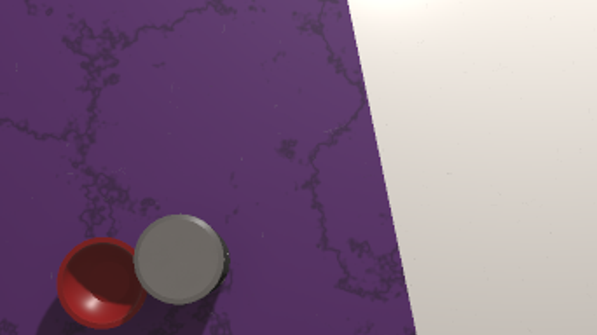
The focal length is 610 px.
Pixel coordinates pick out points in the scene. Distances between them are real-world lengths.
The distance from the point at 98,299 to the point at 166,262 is 14.6 centimetres.
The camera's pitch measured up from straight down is 10 deg.
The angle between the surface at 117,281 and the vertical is 90 deg.
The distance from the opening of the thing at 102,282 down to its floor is 2.3 centimetres.
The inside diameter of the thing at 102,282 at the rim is 7.1 centimetres.
